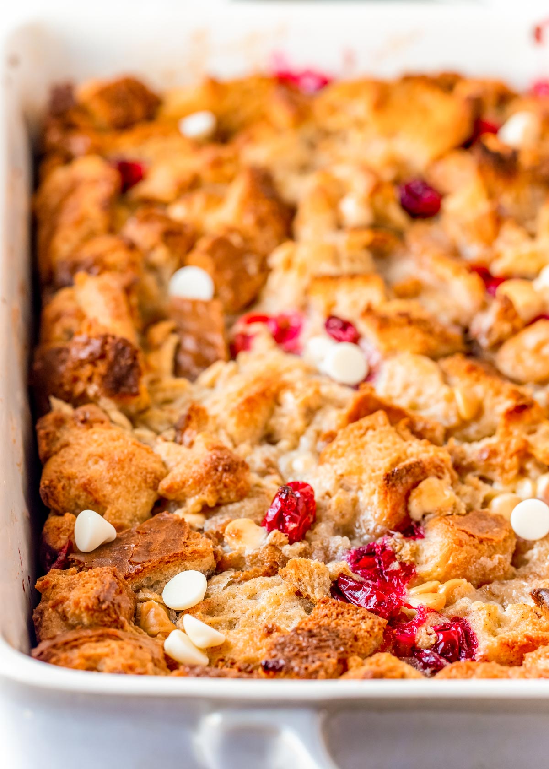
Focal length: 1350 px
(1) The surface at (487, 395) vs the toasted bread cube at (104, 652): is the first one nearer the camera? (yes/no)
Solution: no
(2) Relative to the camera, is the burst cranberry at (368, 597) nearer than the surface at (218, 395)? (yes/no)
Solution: yes
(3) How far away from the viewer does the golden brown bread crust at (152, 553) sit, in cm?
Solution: Approximately 33.1cm.
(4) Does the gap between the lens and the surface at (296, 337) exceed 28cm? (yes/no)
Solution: yes
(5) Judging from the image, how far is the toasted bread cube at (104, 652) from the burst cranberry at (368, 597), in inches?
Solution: About 2.7in.
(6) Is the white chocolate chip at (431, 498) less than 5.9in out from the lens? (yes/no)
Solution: no
